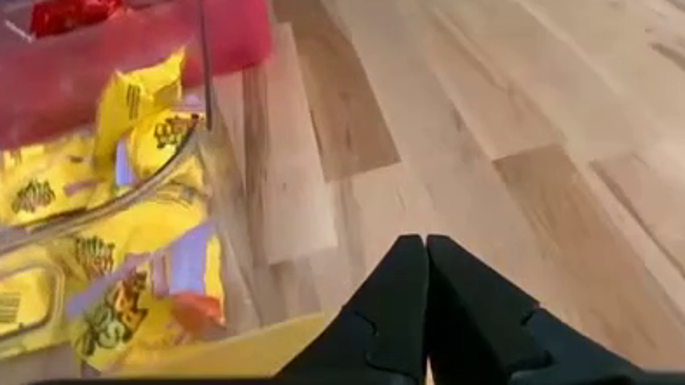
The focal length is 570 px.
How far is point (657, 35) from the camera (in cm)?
37.1
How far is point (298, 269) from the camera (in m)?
0.264
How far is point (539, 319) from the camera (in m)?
0.071
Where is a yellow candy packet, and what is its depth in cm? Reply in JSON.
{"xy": [143, 91], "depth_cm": 29.9}
